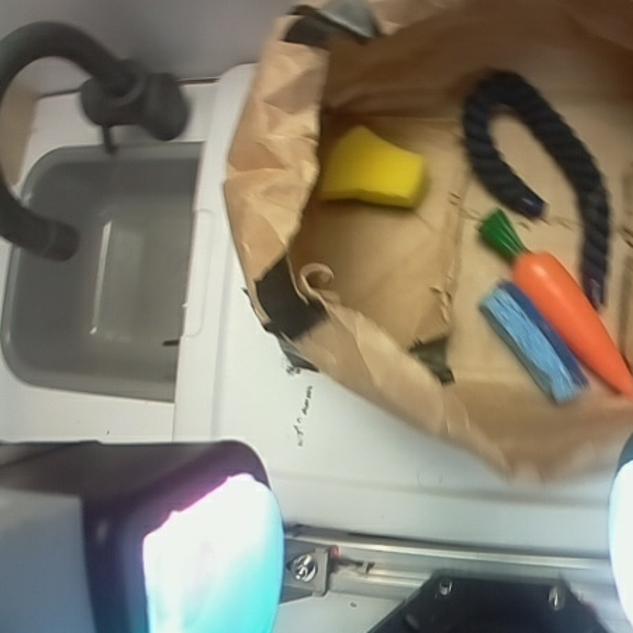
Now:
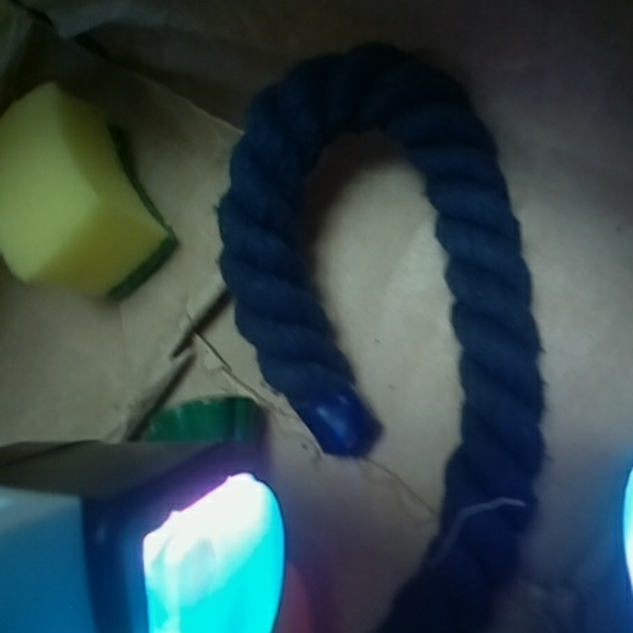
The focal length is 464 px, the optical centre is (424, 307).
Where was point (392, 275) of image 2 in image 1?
[520, 152]
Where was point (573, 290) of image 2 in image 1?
[585, 131]
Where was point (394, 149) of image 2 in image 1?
[497, 108]
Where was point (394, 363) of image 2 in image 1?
[536, 181]
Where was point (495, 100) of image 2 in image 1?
[534, 77]
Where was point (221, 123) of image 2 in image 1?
[419, 123]
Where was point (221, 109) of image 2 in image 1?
[416, 118]
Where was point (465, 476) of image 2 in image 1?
[584, 192]
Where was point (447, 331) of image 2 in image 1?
[549, 162]
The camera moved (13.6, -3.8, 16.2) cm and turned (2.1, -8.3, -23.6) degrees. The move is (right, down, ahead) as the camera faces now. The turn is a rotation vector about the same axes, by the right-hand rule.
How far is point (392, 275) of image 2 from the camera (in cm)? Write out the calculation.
In image 1: (520, 152)
Lens distortion: small
Without the rotation = (520, 152) rotated by (-2.1, 8.3, 23.6) degrees = (644, 230)
Shift in x = 644 − 392 = 252 px
Pixels from centre = 644 − 424 = 220 px
Depth = (focal length × move right − pixels from centre × move ahead) ÷ shift = (464 × 13.6 − 220 × 16.2) ÷ 252 = (6310.4 − 3564) ÷ 252 = 2746.4 ÷ 252 = 10.9 cm
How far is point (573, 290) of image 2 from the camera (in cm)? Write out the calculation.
In image 1: (585, 131)
Lens distortion: small
Without the rotation = (585, 131) rotated by (-2.1, 8.3, 23.6) degrees = (720, 235)
Shift in x = 720 − 573 = 147 px
Pixels from centre = 720 − 424 = 296 px
Depth = (focal length × move right − pixels from centre × move ahead) ÷ shift = (464 × 13.6 − 296 × 16.2) ÷ 147 = (6310.4 − 4795.2) ÷ 147 = 1515.2 ÷ 147 = 10.3 cm
